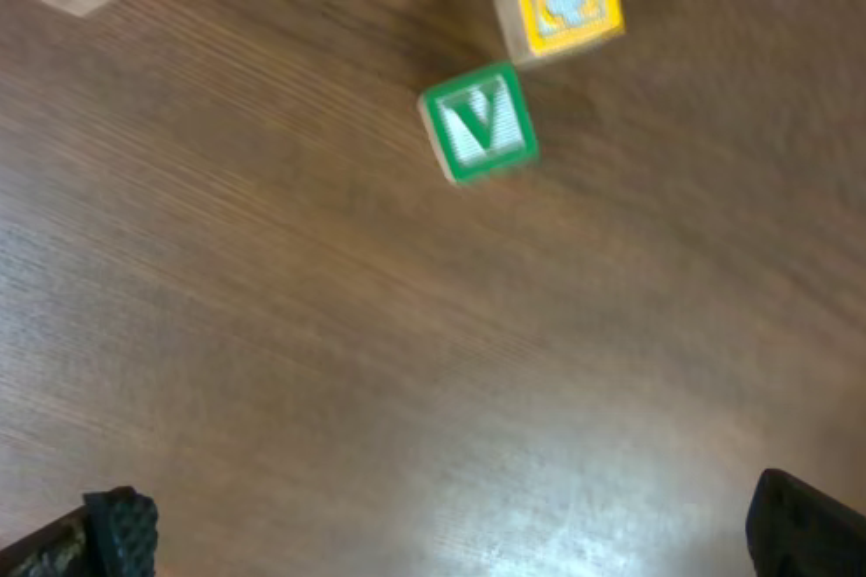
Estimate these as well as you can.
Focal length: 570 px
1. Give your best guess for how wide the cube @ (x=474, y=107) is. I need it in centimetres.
3.2
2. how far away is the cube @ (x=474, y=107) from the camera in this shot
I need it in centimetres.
18.0
